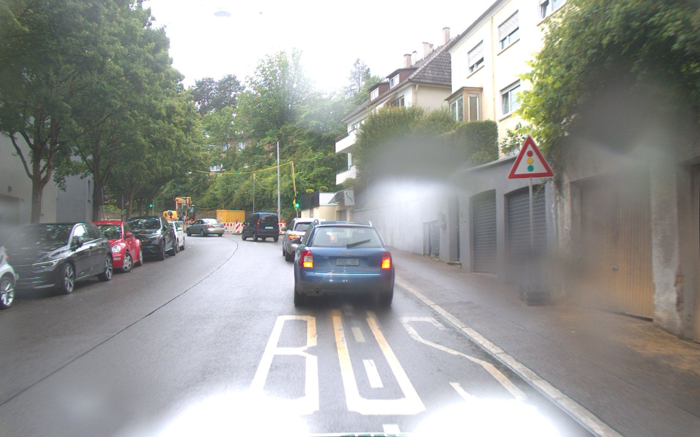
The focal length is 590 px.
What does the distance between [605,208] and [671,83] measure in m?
3.27

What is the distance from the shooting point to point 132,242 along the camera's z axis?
1843 centimetres

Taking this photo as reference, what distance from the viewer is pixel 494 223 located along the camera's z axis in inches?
597

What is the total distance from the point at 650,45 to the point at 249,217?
59674 millimetres

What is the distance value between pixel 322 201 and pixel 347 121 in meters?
10.9

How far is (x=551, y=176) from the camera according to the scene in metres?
10.5

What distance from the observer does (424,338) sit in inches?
302

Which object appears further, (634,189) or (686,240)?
(634,189)

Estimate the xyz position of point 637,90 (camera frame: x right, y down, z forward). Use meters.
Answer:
(3.73, -1.58, 7.78)

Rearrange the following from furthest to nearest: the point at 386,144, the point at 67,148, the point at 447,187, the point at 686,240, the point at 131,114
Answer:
the point at 386,144 > the point at 131,114 > the point at 67,148 > the point at 447,187 > the point at 686,240

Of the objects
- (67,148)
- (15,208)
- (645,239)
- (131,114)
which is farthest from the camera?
(15,208)

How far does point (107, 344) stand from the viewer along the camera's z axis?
22.8 ft

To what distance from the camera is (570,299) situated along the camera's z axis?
10.2m

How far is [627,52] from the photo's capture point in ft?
24.5

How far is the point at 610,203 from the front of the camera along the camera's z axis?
9.42 m

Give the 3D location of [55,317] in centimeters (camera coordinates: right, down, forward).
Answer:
(-466, 151, 914)

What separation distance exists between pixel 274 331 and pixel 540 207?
6696 mm

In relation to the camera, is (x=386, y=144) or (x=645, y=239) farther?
(x=386, y=144)

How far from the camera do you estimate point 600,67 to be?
7.43 m

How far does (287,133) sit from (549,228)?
58027 mm

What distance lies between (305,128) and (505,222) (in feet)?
178

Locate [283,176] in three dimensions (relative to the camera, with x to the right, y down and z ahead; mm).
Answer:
(-7333, -3707, 60156)
